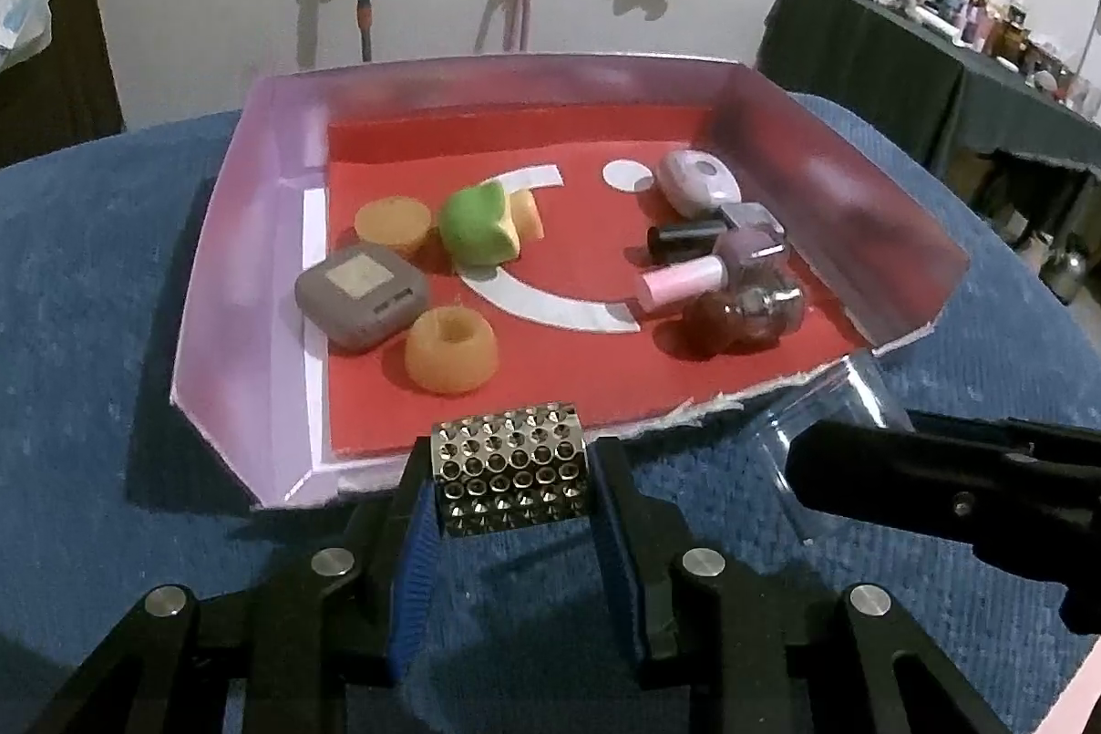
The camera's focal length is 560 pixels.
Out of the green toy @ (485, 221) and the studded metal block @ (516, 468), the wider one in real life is the green toy.
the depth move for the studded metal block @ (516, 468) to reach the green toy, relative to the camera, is farther
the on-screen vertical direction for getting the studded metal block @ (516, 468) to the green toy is up
